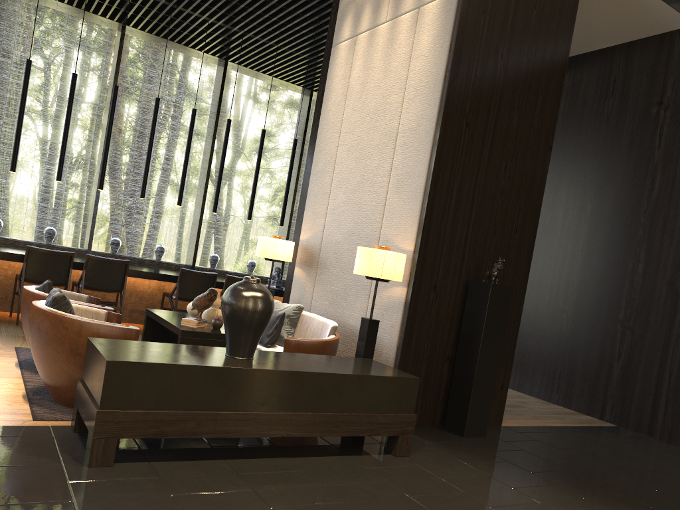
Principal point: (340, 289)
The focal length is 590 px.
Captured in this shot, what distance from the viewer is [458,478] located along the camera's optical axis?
3543mm

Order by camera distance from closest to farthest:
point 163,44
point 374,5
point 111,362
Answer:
point 111,362
point 374,5
point 163,44

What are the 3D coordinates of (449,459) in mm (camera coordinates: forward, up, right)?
(3896, -1127, 728)

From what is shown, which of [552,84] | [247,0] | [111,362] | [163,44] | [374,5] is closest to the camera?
[111,362]

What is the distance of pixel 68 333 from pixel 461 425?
2.90 m

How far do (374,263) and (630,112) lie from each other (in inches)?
160

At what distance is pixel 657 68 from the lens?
6267 millimetres

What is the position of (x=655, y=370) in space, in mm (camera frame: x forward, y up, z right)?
(5880, -804, 3158)

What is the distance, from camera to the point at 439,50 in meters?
4.60

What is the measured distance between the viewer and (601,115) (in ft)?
22.2

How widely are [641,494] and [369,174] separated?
127 inches

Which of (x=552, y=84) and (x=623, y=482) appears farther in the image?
(x=552, y=84)

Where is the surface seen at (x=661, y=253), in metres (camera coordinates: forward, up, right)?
(5.98, 0.37, 3.27)

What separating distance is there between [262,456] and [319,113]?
13.0 feet

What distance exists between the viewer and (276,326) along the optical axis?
5113 millimetres

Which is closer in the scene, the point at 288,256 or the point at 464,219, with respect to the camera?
the point at 464,219

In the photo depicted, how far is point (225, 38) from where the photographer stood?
810 cm

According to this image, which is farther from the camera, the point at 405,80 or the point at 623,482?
the point at 405,80

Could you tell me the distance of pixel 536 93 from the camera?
492 centimetres

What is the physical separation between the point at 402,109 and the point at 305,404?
9.03 ft

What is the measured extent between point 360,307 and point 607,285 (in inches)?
121

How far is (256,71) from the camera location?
9.12 metres

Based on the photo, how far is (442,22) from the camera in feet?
15.1
